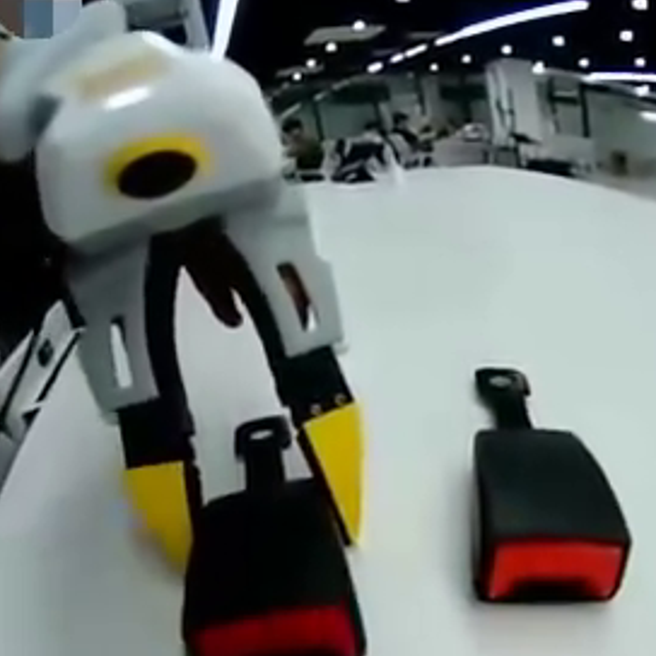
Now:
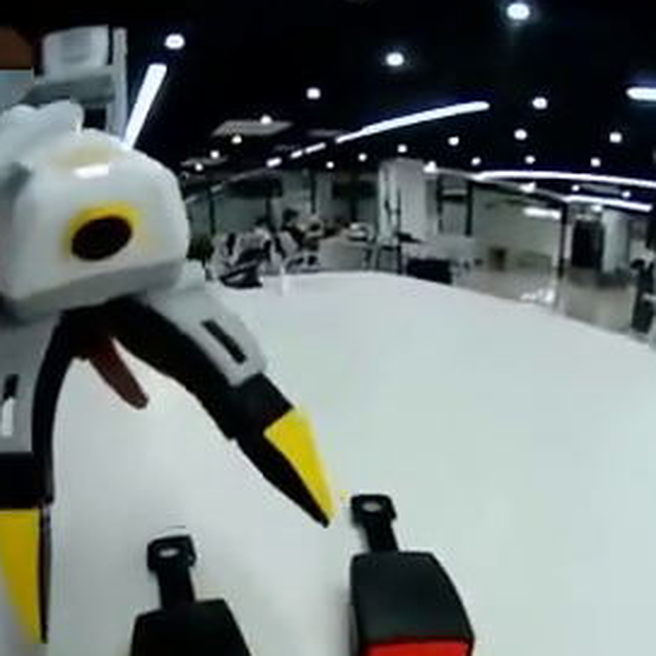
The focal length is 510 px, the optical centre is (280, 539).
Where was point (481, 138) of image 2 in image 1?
[586, 39]
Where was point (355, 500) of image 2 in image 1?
[480, 374]
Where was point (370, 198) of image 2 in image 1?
[481, 100]
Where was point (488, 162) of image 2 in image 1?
[597, 64]
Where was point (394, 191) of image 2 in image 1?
[504, 92]
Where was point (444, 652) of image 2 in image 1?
[591, 559]
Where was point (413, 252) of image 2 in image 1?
[531, 152]
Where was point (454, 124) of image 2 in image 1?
[556, 23]
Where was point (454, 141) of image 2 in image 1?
[559, 41]
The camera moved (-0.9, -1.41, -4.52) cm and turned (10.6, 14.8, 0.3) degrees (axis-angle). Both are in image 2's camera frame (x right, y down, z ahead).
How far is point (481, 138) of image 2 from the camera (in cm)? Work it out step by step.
Same point in image 1: (586, 39)
Lens distortion: too large to triangulate
Estimated depth ≈ 450.9 cm
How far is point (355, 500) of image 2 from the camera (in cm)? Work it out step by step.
Same point in image 1: (480, 374)
Lens distortion: too large to triangulate
Estimated depth ≈ 33.0 cm
